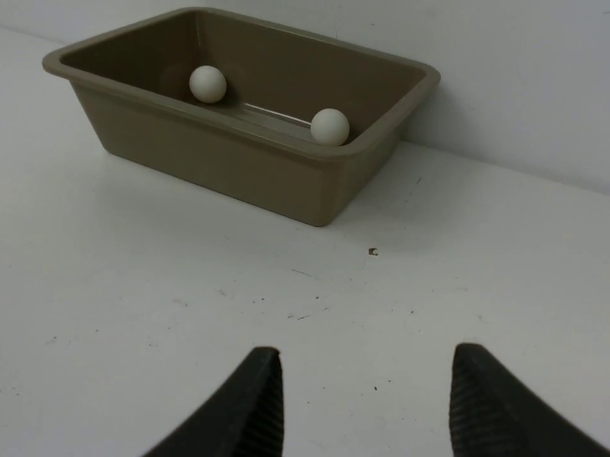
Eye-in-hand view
point x=53, y=277 distance from lens:
43.3 cm
range point x=255, y=331 to point x=314, y=96:
33.2 cm
distance point x=512, y=399 to point x=460, y=419:
2.0 cm
measured distance point x=53, y=277 to point x=389, y=37:
39.2 cm
distance camera to point x=255, y=331:
39.4 cm
